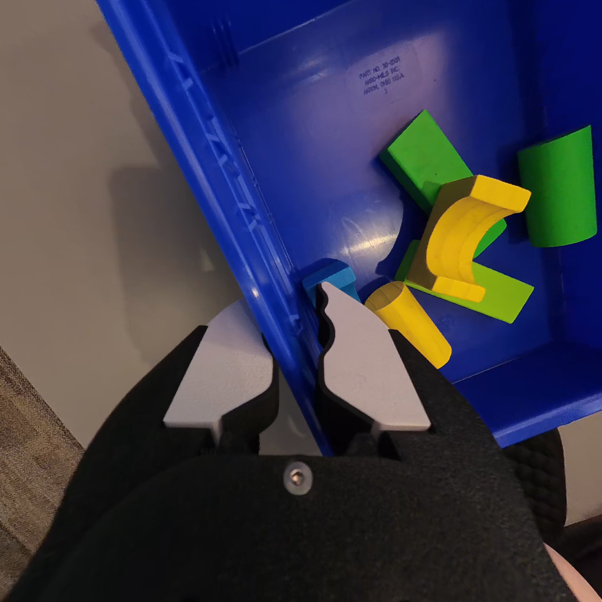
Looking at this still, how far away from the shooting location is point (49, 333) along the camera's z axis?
0.572ft

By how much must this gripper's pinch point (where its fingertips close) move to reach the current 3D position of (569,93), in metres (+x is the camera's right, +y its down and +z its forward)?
(0.155, -0.111, 0.000)

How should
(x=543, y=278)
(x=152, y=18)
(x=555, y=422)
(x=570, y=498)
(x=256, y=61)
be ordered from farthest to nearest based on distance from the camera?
(x=570, y=498) > (x=543, y=278) > (x=555, y=422) > (x=256, y=61) > (x=152, y=18)

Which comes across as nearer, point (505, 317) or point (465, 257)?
point (465, 257)

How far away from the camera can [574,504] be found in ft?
0.870

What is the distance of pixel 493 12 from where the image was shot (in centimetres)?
14.4

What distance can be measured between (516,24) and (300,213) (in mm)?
162

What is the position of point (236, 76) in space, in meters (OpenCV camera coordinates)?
(-0.036, -0.125, 0.141)

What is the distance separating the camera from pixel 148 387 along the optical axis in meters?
0.071

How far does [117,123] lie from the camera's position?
0.474 feet

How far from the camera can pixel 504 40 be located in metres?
0.148

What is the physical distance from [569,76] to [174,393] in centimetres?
25.0

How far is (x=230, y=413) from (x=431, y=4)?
0.742 ft

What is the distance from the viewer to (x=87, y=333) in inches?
6.94

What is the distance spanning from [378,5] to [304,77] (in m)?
0.053

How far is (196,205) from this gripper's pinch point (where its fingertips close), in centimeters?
8.5

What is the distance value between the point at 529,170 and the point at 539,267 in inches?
2.97

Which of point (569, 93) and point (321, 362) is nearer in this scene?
point (321, 362)

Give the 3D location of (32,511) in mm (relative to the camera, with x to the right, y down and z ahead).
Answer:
(-1176, 923, 1106)

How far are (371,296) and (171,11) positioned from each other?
0.551ft

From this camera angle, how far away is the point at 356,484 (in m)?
0.049

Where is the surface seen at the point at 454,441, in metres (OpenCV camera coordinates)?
(0.037, 0.033, 0.060)

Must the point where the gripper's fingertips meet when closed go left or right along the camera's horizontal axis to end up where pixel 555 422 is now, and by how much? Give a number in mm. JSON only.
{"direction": "right", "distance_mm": 168}

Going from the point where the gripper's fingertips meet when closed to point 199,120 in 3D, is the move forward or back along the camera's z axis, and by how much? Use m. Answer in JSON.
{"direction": "back", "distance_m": 0.062}

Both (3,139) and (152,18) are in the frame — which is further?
(3,139)

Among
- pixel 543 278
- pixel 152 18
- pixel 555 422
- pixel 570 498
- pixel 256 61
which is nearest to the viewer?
pixel 152 18

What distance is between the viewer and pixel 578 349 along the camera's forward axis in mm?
193
